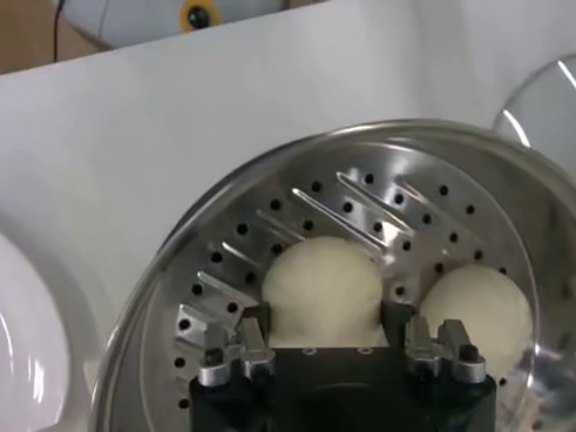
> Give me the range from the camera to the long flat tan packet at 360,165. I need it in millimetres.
Not in the image.
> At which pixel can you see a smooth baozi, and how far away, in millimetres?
323,290, 218 millimeters
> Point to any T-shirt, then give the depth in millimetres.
Not in view.
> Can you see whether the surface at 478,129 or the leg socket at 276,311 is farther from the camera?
Not in the image.
